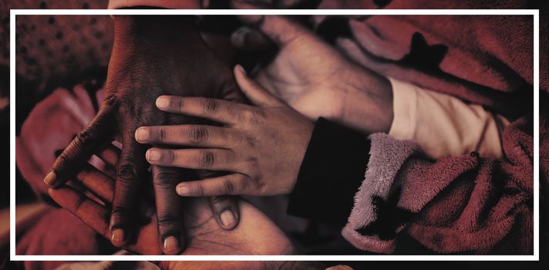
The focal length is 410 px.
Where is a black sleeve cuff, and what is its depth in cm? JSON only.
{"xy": [330, 173], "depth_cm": 31.6}
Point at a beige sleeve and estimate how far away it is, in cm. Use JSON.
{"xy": [444, 123], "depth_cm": 34.9}
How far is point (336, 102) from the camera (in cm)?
36.1
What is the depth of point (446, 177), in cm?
30.7
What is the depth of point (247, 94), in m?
0.343
